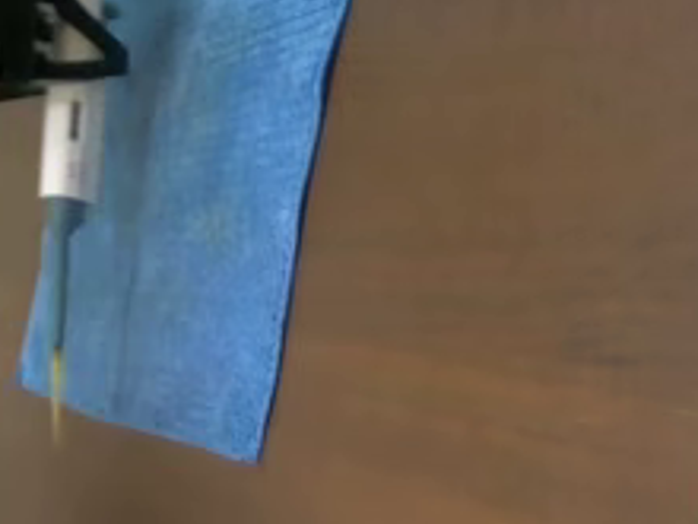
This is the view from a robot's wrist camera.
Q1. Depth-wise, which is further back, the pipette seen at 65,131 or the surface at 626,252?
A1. the pipette seen at 65,131

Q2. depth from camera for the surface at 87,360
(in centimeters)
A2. approx. 61.5 cm

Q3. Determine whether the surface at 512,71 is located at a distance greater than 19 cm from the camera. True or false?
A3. true

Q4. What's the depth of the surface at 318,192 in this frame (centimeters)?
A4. approx. 47.1 cm

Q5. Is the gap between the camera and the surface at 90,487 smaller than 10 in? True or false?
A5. false

